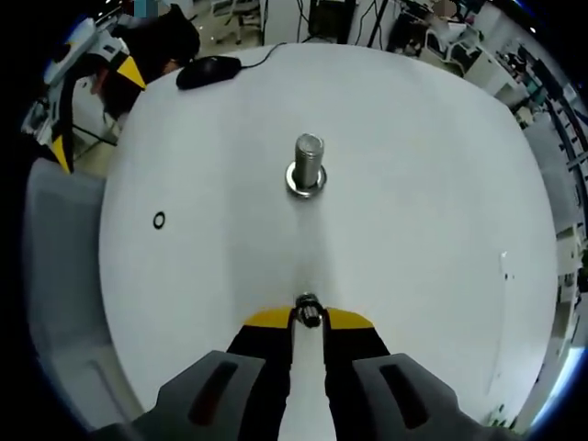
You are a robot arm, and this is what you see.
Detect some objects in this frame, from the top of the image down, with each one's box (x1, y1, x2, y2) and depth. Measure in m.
silver metal bolt: [286, 133, 326, 198], 0.145 m
black rubber ring: [153, 211, 165, 230], 0.167 m

